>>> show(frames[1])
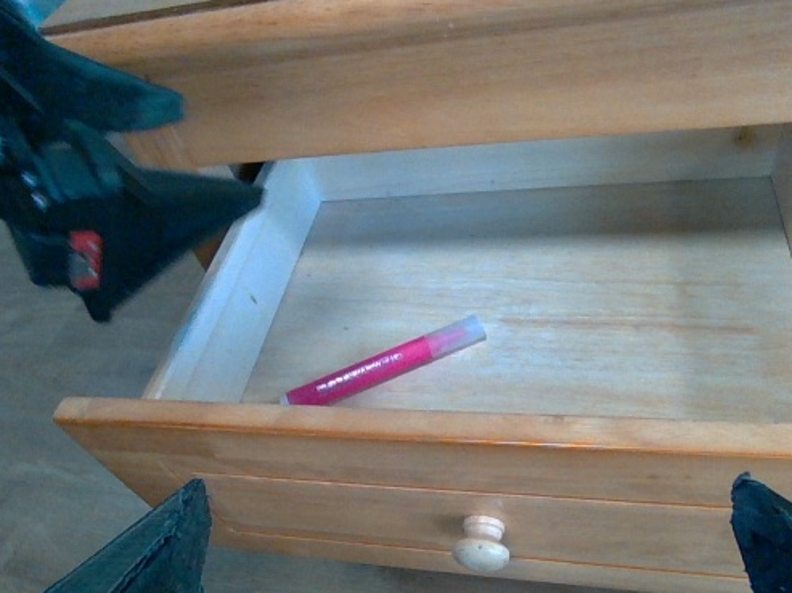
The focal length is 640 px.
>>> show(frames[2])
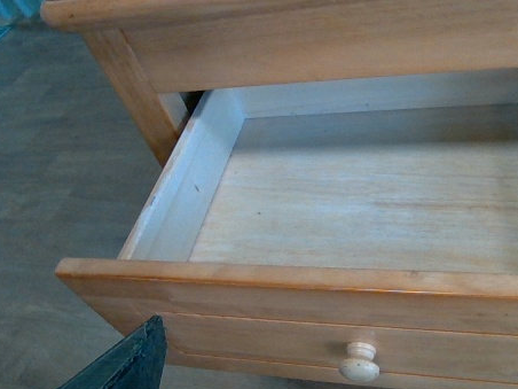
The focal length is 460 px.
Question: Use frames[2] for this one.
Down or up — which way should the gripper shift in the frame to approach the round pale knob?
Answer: Down

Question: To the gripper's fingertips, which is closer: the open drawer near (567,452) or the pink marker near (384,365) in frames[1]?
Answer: The open drawer

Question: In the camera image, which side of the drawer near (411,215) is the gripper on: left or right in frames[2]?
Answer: Left

